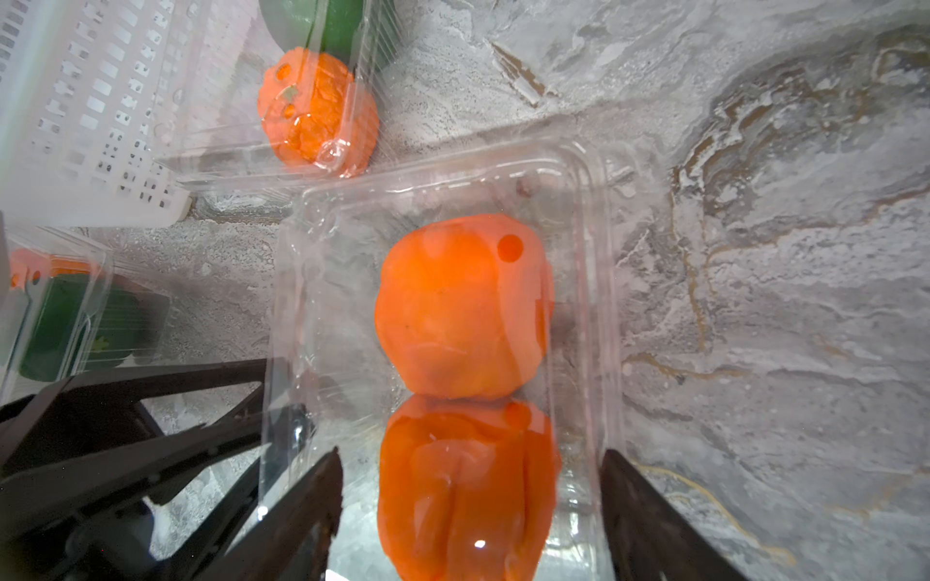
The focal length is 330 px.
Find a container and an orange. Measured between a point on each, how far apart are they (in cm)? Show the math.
Container: at (537, 182), depth ≈ 17.7 cm
Orange: at (470, 466), depth ≈ 10.7 cm
Difference in the image plane ≈ 11.4 cm
Depth difference = 17.7 - 10.7 = 7.0 cm
Straight-line distance = √(difference in the image plane² + depth difference²) = √(11.4² + 7.0²) = 13.4 cm
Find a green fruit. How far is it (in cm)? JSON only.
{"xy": [292, 22], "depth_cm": 17.9}
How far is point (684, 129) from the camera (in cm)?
15.7
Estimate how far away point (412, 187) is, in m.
0.203
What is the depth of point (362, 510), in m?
0.185
